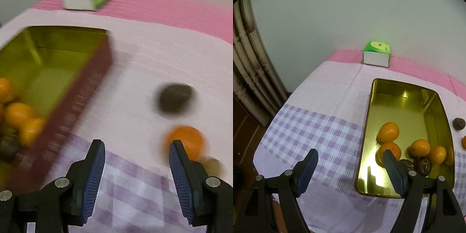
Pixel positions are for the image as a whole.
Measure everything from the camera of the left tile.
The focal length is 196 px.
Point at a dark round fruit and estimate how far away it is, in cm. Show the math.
Pixel: (174, 98)
Opposite edges: (156, 98), (193, 100)
Apparent size = sqrt((193 - 156)^2 + (100 - 98)^2) = 37 px
True size: about 3.8 cm
Distance = focal length * true size / apparent size = 196 * 3.8 / 37 = 20.1 cm
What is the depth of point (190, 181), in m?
0.077
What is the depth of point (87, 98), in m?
0.217
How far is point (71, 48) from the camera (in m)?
0.297
